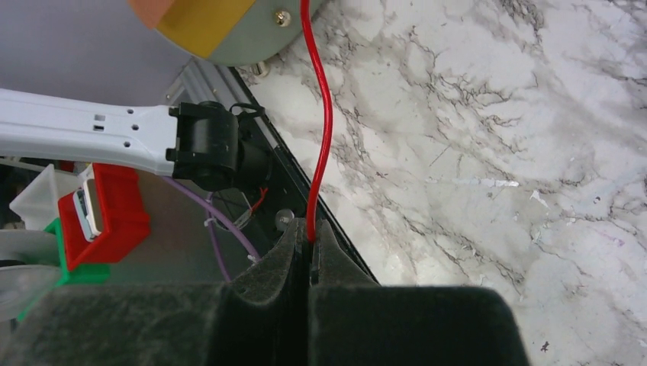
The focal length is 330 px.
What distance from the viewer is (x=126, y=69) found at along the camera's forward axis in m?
0.567

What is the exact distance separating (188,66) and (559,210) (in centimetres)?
61.2

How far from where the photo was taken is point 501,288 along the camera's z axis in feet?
0.999

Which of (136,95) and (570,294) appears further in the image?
(136,95)

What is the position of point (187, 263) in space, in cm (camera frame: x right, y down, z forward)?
(-21.2, 12.1, 50.6)

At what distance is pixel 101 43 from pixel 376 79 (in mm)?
442

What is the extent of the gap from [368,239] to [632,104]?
0.890 ft

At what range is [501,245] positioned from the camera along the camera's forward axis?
0.311 metres

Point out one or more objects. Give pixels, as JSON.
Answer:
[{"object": "red cable", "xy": [327, 114]}]

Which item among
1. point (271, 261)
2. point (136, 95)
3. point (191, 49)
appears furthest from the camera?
point (136, 95)

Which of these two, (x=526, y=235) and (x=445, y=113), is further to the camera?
(x=445, y=113)

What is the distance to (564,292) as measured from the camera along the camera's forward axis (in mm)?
281

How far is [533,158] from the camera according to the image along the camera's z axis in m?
0.312

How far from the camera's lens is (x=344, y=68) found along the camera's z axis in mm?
438

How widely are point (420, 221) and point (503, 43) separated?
207 millimetres

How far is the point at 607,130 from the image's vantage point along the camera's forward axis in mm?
288

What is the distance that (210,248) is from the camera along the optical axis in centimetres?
49.0

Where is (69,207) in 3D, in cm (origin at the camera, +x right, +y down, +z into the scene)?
(-44.9, 4.0, 57.3)
